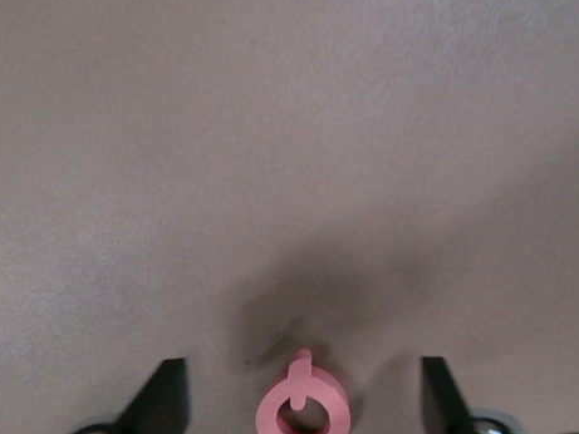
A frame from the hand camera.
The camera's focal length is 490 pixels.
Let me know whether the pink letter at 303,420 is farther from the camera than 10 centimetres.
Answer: Yes
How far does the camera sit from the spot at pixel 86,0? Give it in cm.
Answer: Approx. 16.8 centimetres
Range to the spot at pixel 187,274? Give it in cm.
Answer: Approx. 17.7 centimetres
